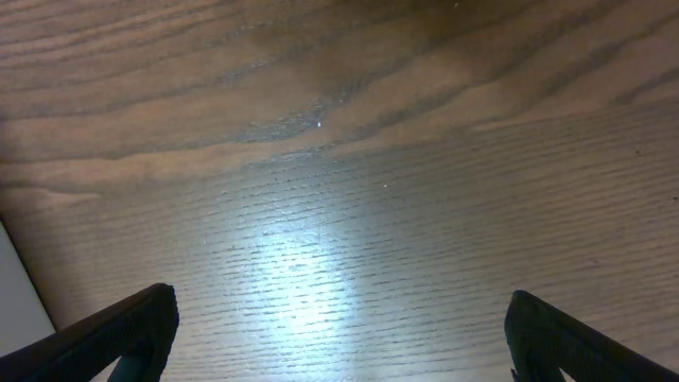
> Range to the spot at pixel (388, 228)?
19.4 centimetres
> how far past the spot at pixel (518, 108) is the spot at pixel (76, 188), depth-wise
3.4 centimetres
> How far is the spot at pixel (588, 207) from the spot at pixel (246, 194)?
18.5 centimetres
